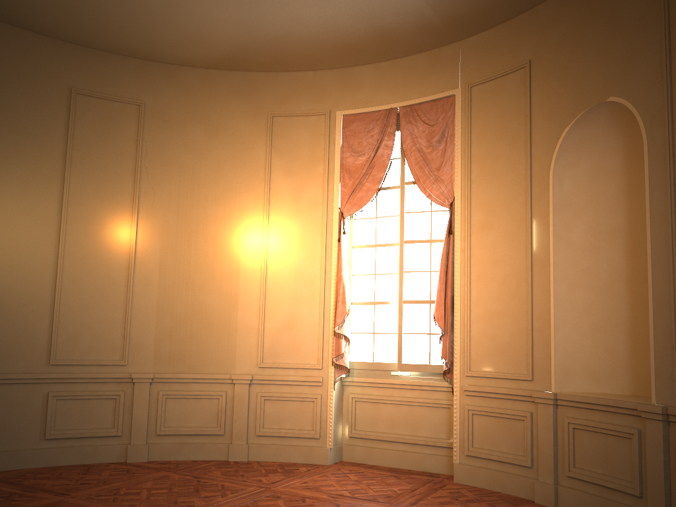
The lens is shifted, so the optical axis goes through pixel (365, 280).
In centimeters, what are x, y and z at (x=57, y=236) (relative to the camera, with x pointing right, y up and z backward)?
(-307, 44, -584)

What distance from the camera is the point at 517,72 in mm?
5316

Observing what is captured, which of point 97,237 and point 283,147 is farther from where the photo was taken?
point 283,147

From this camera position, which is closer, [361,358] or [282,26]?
[282,26]

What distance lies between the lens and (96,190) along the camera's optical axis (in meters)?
6.05

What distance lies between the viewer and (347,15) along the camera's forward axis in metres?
5.42

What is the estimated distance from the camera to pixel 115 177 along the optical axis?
20.2 ft

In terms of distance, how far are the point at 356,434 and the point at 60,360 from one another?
3.05m

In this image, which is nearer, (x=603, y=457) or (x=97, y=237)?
(x=603, y=457)

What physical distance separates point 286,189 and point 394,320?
1.86 meters

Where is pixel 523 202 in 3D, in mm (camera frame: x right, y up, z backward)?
(1389, 687, -5143)

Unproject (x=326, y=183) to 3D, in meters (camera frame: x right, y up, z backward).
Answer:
(-0.42, 1.05, -6.33)

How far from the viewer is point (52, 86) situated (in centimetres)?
592

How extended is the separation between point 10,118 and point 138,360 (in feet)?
8.72

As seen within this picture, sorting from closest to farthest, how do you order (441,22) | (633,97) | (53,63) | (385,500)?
1. (633,97)
2. (385,500)
3. (441,22)
4. (53,63)

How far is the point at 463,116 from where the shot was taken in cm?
571

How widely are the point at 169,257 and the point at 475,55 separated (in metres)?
3.75

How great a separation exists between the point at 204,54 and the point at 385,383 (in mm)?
3980

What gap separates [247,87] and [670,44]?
4325 mm

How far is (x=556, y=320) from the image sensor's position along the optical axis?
15.7ft

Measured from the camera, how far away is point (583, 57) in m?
4.72

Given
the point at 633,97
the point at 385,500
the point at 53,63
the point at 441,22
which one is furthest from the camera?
the point at 53,63

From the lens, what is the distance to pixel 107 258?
238 inches
